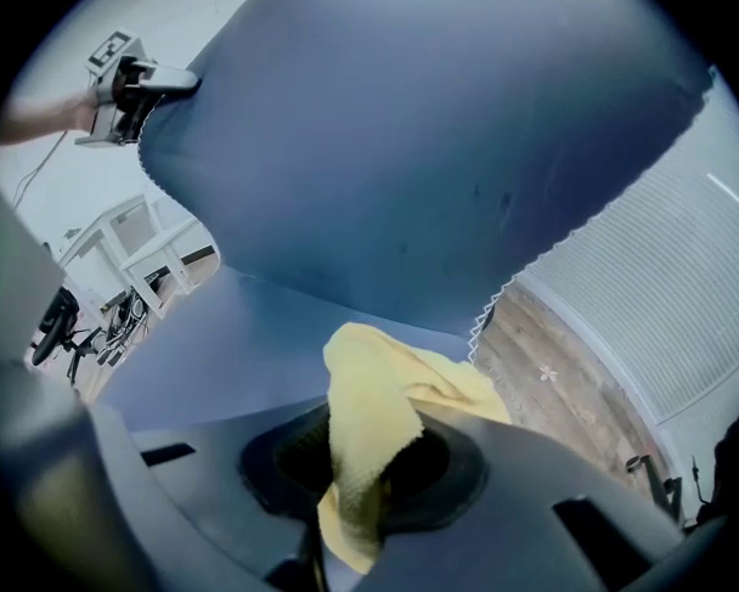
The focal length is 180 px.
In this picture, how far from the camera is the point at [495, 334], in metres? Around 0.614 metres
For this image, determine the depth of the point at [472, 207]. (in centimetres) Around 7.9 centimetres
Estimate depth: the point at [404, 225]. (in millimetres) Around 101 millimetres
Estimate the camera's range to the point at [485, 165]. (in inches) Around 2.5 inches
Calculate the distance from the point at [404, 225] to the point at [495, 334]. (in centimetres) Around 71.8 centimetres
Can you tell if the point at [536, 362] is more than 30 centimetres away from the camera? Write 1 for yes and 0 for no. 1
